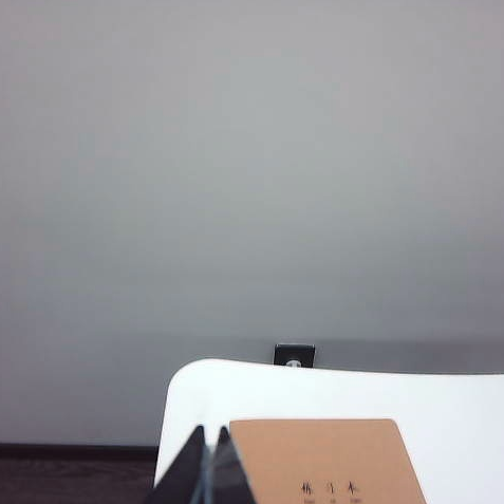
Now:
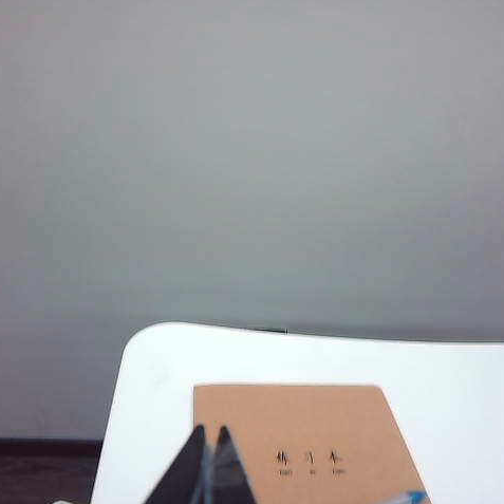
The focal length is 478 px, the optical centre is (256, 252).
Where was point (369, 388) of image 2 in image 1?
[385, 422]
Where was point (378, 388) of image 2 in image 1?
[393, 422]
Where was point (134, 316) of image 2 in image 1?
[174, 336]
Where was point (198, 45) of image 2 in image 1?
[227, 99]
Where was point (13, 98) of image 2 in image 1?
[64, 150]
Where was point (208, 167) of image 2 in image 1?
[239, 203]
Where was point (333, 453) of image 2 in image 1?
[351, 485]
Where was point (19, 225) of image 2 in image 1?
[71, 258]
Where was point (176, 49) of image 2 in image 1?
[208, 102]
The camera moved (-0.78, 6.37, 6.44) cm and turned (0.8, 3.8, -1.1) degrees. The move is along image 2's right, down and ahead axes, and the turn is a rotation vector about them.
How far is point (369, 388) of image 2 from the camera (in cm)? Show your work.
Match in image 1: (385, 422)
Lens distortion: small
Corrected for the turn = (385, 422) rotated by (-0.8, -3.8, 1.1) degrees = (349, 429)
Disparity in y = 429 - 388 = 41 px
Pixels from centre = 429 - 252 = 177 px
Depth = (focal length * move down - pixels from centre * move ahead) / disparity = (478 * 6.37 - 177 * 6.44) / 41 = (3044.86 - 1139.88) / 41 = 1904.98 / 41 = 46.5 cm
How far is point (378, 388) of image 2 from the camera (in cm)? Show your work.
Match in image 1: (393, 422)
Lens distortion: small
Corrected for the turn = (393, 422) rotated by (-0.8, -3.8, 1.1) degrees = (357, 429)
Disparity in y = 429 - 388 = 41 px
Pixels from centre = 429 - 252 = 177 px
Depth = (focal length * move down - pixels from centre * move ahead) / disparity = (478 * 6.37 - 177 * 6.44) / 41 = (3044.86 - 1139.88) / 41 = 1904.98 / 41 = 46.5 cm
